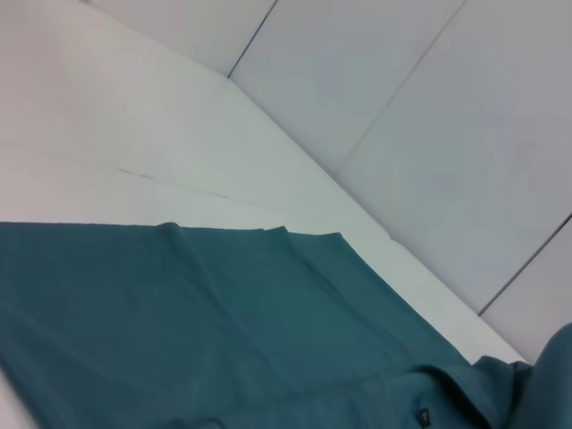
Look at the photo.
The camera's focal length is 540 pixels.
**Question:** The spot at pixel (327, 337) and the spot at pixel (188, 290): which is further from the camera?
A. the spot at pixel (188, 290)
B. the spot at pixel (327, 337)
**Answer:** B

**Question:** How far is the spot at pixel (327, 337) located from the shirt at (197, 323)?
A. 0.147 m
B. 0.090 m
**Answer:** A

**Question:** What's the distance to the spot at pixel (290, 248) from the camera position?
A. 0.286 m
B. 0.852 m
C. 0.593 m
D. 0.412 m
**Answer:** C

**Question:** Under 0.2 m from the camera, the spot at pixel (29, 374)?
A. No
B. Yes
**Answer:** A

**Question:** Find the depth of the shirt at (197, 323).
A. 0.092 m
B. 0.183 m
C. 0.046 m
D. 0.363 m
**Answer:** D

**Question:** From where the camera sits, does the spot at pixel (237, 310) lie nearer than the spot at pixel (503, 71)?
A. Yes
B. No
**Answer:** A

